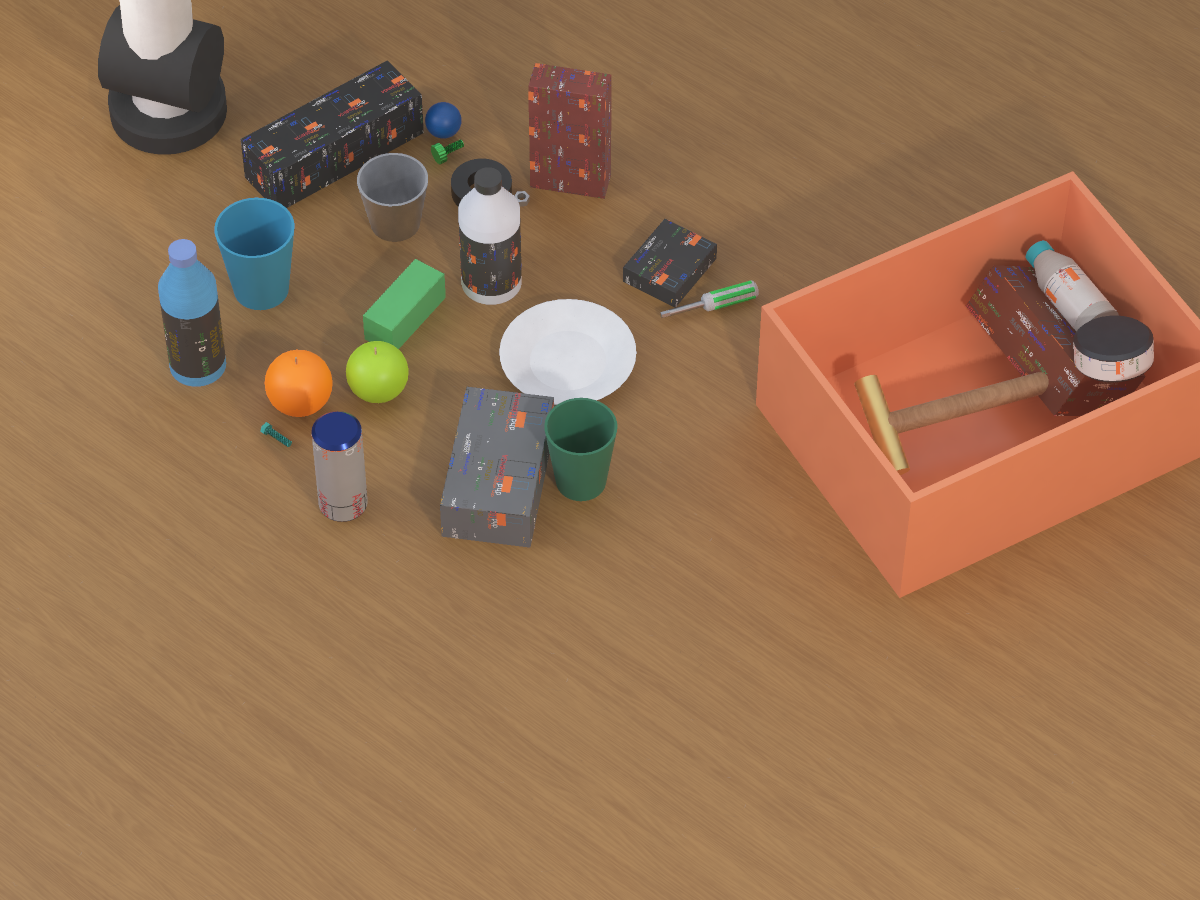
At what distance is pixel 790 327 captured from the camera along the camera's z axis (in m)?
3.892

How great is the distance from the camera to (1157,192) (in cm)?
417.8

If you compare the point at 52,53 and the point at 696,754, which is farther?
the point at 52,53

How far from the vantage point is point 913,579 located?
150.08 inches

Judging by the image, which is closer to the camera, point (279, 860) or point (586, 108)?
point (279, 860)

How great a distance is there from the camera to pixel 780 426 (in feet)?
12.937

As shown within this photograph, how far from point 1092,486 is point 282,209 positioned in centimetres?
95.0

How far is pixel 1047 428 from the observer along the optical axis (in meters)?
3.962

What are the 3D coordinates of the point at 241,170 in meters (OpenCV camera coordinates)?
(-0.419, -0.326, 4.196)

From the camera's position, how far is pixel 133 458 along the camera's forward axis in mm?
3938

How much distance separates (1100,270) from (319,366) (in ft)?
2.856

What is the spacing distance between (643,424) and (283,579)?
44.0 centimetres

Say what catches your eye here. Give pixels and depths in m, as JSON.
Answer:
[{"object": "can", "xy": [1113, 349], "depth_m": 3.838}]

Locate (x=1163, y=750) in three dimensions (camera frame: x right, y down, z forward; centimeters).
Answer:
(58.2, 31.0, 370.9)

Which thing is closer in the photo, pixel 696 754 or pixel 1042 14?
pixel 696 754

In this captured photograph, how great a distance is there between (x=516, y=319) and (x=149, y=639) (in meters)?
0.570

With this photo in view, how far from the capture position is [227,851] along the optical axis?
3.633 meters

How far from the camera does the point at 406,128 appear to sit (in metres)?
4.204
